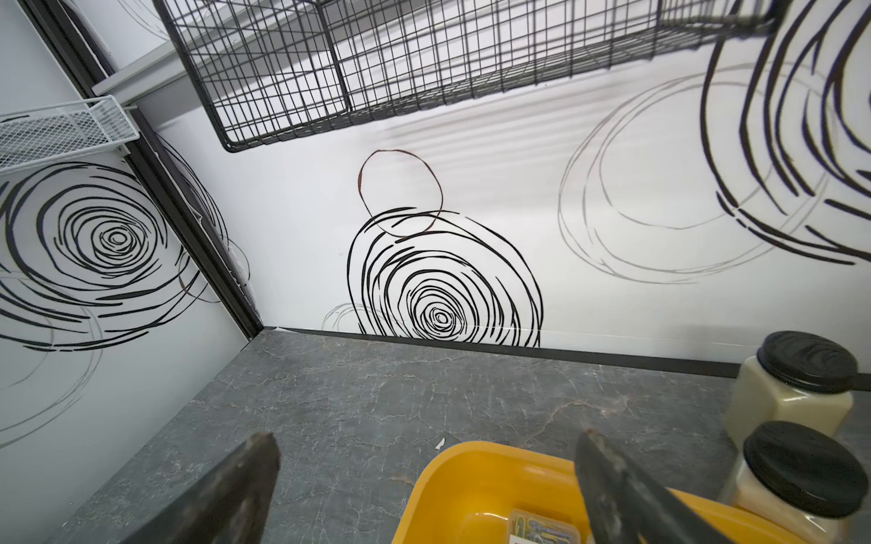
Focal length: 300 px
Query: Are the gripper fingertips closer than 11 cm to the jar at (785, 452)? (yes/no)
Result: No
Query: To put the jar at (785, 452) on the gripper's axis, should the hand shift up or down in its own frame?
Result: Down
